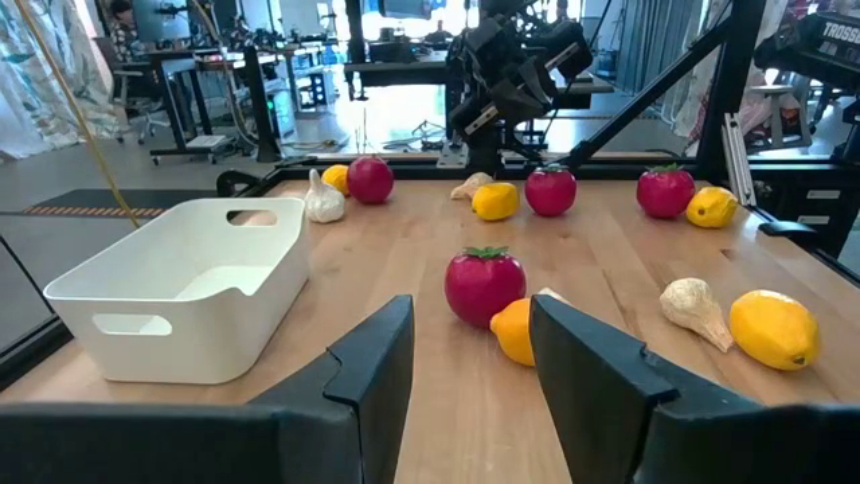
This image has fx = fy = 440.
[request] Relative to the hand, does the red fruit at (484,285) fall on the left or right?
[reply] Right.
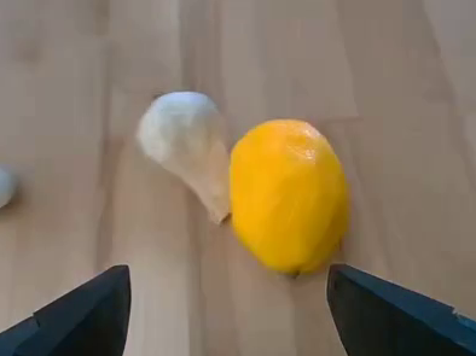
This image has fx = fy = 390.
[request] Relative to the hand, does the garlic bulb fall on the left or right?
[reply] Left.
